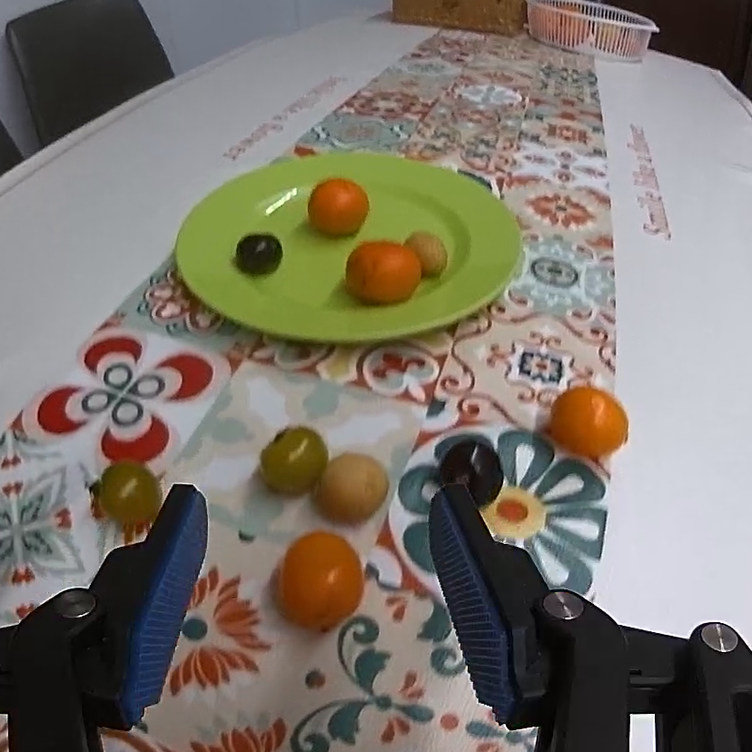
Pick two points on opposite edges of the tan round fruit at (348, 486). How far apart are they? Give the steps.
Real size ≈ 2.6 cm
Edges: (323, 474), (382, 503)
Apparent size = sqrt((382 - 323)^2 + (503 - 474)^2) = 66 px
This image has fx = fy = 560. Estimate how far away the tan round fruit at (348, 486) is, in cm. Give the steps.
Depth = focal length * real size / apparent size = 560 * 2.6 / 66 = 22.1 cm
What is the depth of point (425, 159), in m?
0.47
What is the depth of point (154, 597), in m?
0.08
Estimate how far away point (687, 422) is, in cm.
24.1
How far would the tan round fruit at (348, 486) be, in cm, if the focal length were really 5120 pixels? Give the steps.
Depth = focal length * real size / apparent size = 5120 * 2.6 / 66 = 201.7 cm
